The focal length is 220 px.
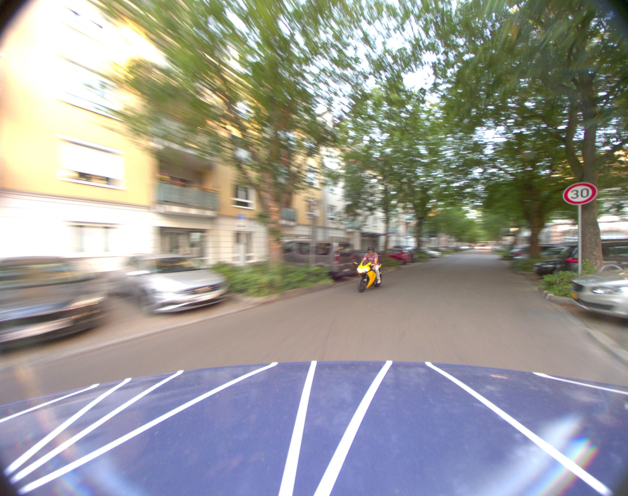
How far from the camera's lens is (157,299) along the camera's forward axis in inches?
205

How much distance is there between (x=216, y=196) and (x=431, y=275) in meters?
12.9

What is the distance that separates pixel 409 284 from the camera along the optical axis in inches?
410

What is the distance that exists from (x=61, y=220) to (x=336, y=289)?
10.5 meters

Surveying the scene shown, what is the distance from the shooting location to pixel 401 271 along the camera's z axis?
16311mm

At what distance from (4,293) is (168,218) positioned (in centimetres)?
635

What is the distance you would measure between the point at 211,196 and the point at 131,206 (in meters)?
3.24

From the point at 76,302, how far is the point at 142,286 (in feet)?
4.82

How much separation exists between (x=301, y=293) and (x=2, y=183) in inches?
393

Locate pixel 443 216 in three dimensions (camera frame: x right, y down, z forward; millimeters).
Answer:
(17640, -4275, 30401)

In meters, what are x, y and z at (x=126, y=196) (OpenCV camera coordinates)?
(-7.86, -2.16, 9.34)

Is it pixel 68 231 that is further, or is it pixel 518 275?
pixel 518 275

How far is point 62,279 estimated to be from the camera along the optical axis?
5.82 meters

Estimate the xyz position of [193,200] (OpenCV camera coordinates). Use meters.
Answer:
(-5.70, -2.24, 10.57)

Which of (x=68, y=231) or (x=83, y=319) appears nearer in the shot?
(x=83, y=319)

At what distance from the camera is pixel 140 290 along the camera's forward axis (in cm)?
566

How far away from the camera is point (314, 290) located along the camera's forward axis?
8349 millimetres

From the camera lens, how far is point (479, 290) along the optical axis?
8693 millimetres

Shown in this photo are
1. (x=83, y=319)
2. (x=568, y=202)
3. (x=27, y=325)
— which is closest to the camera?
(x=27, y=325)

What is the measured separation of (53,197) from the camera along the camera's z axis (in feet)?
25.5

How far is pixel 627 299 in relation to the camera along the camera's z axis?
391 cm

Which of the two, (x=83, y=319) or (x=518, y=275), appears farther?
(x=518, y=275)

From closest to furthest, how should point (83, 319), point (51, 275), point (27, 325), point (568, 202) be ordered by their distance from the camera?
point (27, 325) → point (83, 319) → point (51, 275) → point (568, 202)
